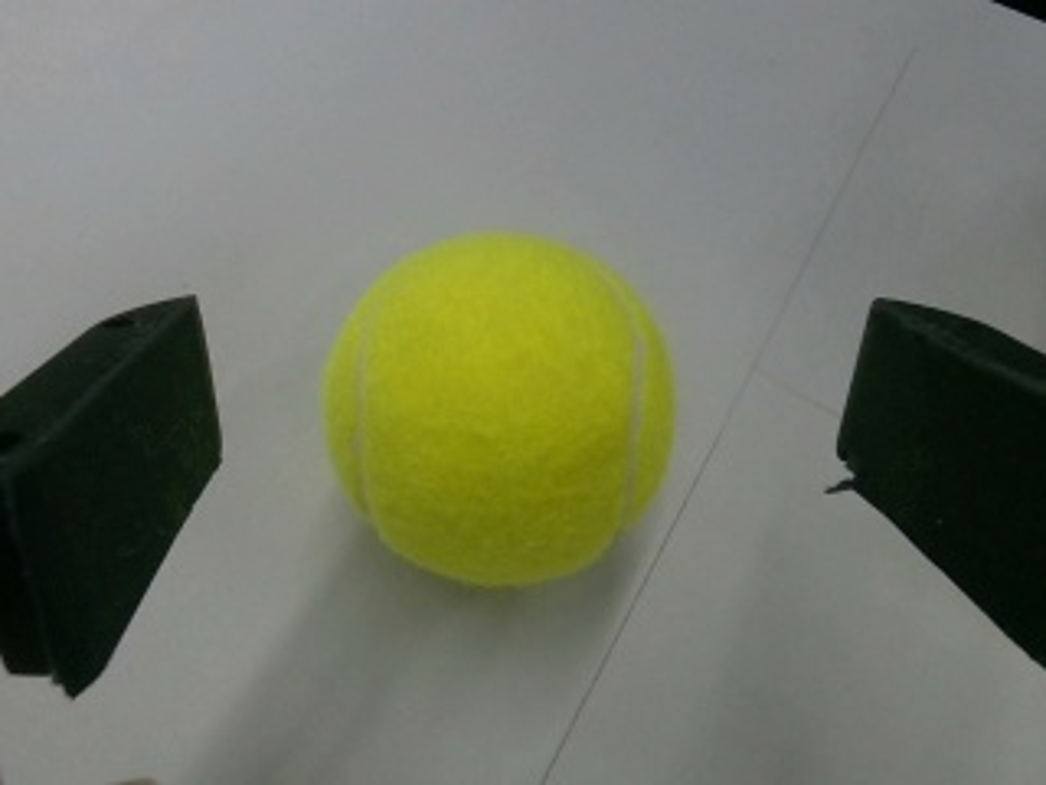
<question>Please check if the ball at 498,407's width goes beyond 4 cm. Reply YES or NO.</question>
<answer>YES.</answer>
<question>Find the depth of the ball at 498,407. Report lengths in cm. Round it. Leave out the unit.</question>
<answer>11</answer>
